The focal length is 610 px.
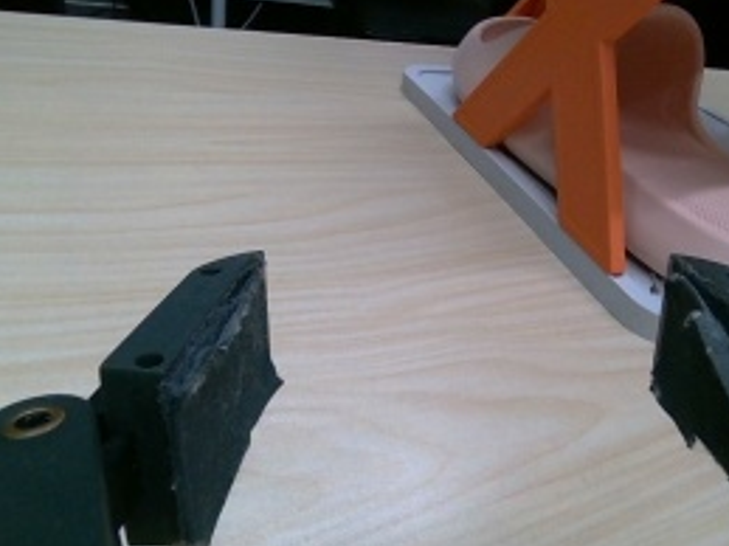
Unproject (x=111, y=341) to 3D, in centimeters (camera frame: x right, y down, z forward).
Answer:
(-7.5, 2.0, 18.8)

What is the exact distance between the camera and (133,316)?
19.7 centimetres

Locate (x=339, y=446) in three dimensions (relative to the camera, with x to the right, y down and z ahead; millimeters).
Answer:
(-7, 47, 168)

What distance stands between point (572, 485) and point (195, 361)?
130 millimetres

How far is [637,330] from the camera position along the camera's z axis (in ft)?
0.73

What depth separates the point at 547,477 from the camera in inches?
6.62

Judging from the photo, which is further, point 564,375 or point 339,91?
point 339,91

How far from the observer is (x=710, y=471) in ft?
0.58

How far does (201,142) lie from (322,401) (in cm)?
16.7

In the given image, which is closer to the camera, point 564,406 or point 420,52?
point 564,406

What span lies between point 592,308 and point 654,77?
0.488 feet

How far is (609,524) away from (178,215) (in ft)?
0.61

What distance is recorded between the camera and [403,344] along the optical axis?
204 millimetres

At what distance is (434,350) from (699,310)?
121 mm

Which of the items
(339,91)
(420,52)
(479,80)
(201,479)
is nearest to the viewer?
(201,479)

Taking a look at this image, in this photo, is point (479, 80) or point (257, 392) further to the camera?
point (479, 80)

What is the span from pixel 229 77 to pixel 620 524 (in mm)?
315

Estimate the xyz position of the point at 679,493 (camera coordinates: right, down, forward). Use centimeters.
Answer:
(9.1, 6.4, 16.9)

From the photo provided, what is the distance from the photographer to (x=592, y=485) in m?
0.17

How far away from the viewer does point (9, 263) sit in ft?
0.69

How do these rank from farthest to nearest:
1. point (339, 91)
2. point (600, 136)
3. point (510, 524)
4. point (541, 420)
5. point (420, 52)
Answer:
point (420, 52) → point (339, 91) → point (600, 136) → point (541, 420) → point (510, 524)

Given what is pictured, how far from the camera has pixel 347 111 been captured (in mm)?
353

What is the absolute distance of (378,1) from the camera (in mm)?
1408
